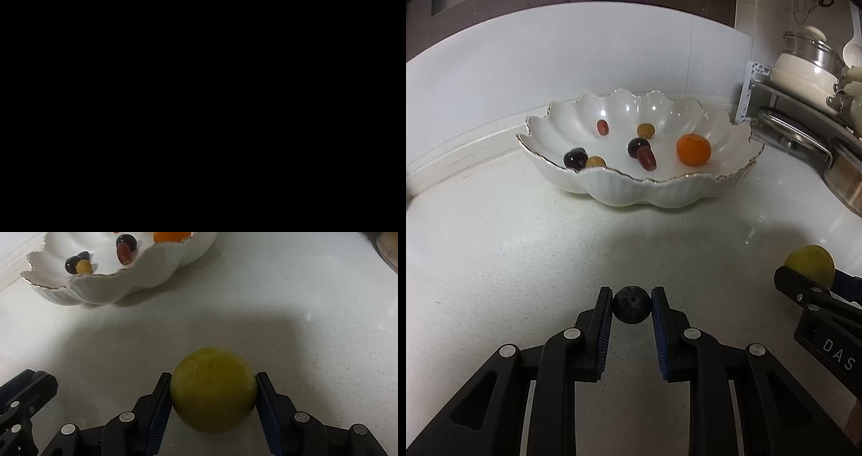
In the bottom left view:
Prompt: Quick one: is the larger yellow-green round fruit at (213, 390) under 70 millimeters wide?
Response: Yes

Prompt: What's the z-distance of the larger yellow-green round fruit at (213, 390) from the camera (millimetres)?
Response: About 90 millimeters

